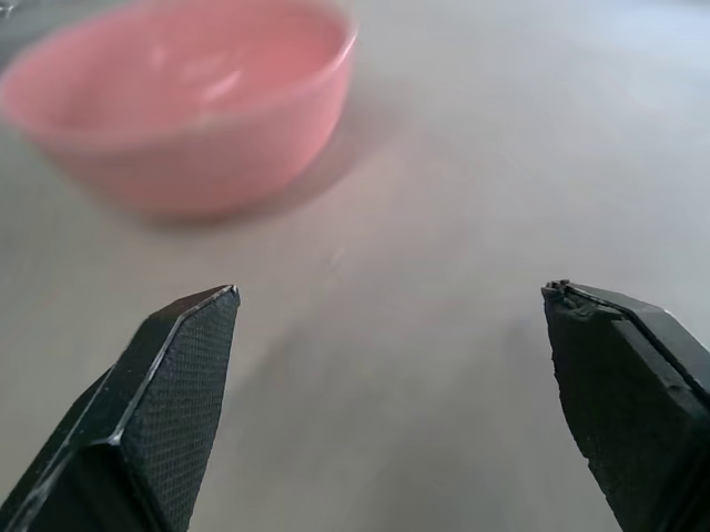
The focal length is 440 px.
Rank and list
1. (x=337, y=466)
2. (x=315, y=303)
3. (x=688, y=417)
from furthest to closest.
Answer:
(x=315, y=303)
(x=337, y=466)
(x=688, y=417)

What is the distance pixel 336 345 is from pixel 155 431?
0.243 feet

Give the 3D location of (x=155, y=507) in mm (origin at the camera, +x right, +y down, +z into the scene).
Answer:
(-27, 34, 60)

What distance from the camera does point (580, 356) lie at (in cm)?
8.2

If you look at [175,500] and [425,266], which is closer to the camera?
[175,500]

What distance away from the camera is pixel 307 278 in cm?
15.7

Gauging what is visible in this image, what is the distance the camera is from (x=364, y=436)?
0.336ft

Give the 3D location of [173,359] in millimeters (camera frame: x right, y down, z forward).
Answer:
(-28, 15, 68)

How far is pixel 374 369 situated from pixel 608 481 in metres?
0.063

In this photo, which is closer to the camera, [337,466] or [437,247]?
[337,466]

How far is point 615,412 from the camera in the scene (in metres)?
0.071

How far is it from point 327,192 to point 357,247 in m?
0.038

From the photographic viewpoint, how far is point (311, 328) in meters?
0.138

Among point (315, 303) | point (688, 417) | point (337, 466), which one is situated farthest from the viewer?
point (315, 303)

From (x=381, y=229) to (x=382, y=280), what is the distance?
2.8 centimetres

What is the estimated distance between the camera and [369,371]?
122 millimetres

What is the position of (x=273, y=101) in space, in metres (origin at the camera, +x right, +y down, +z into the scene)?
(-0.025, -0.053, 0.141)

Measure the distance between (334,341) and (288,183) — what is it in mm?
92

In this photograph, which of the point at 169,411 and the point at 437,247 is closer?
the point at 169,411

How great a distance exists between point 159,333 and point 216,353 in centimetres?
1.7

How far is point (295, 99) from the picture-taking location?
14.5 centimetres

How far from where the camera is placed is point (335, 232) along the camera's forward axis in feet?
0.571

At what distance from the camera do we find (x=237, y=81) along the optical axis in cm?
23.5
